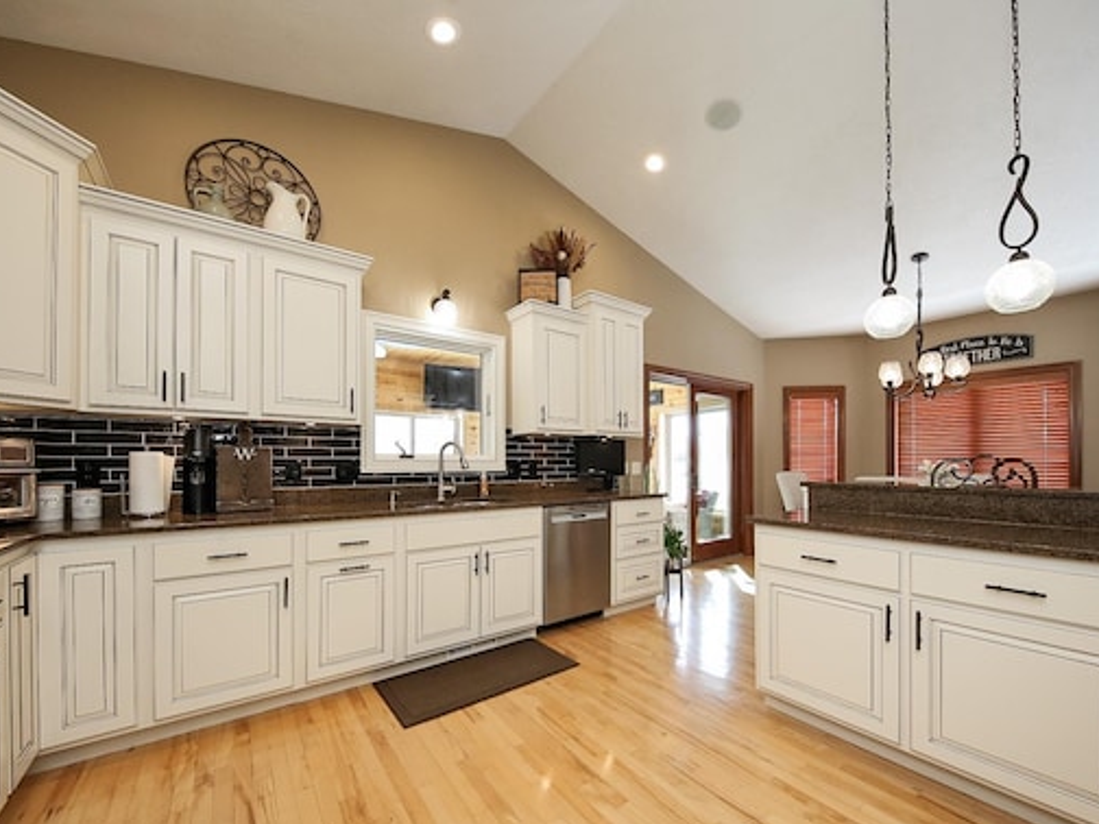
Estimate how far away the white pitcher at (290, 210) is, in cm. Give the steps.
Opposite edges: (267, 182), (307, 238)
Actual size ≈ 36.6 cm
Apparent size = sqrt((307 - 267)^2 + (238 - 182)^2) = 69 px
Focal length ≈ 480 px
Depth = focal length * actual size / apparent size = 480 * 36.6 / 69 = 254.6 cm
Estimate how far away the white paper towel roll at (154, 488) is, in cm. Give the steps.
Opposite edges: (151, 451), (151, 518)
Actual size ≈ 29.5 cm
Apparent size = 518 - 451 = 67 px
Depth = focal length * actual size / apparent size = 480 * 29.5 / 67 = 211.3 cm
